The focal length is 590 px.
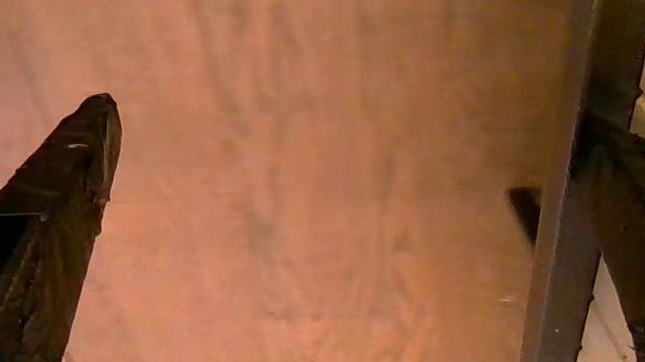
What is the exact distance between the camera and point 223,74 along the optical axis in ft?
1.356

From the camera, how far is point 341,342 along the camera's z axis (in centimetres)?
59.2

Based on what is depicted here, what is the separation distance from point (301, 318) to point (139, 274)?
15.9 cm

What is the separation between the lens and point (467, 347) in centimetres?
60.4

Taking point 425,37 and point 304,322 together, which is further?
point 304,322

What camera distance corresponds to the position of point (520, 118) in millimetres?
445

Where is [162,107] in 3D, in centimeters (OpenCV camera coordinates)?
(-12.0, -5.5, 42.7)

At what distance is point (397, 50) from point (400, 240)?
17.8 cm

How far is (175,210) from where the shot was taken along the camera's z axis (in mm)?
484

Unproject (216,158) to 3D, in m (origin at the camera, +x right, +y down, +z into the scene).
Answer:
(-0.084, -0.018, 0.456)

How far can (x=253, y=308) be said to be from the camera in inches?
21.92

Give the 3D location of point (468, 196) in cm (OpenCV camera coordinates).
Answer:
(11.9, 1.3, 48.8)

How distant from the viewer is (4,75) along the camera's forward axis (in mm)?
405

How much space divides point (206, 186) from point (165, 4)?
154 millimetres

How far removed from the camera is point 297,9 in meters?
0.388

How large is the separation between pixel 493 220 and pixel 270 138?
0.672 feet

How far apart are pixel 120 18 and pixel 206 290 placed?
26.5cm

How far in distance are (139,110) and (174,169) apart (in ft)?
0.188

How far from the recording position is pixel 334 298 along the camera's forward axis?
0.554 metres

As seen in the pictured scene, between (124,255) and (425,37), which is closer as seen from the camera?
(425,37)
